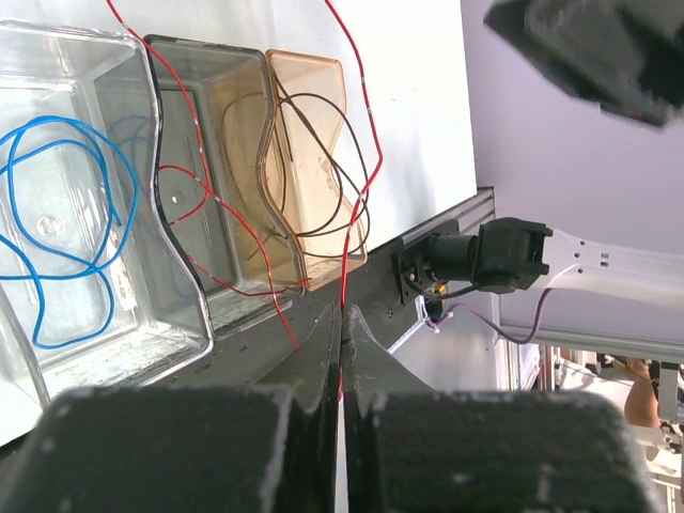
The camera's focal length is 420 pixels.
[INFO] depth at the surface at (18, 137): 0.204 m
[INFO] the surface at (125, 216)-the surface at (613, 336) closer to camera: The surface at (125, 216)
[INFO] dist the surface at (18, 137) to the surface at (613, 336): 0.886 m
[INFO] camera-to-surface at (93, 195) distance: 0.234 m
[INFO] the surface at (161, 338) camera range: 0.245 m
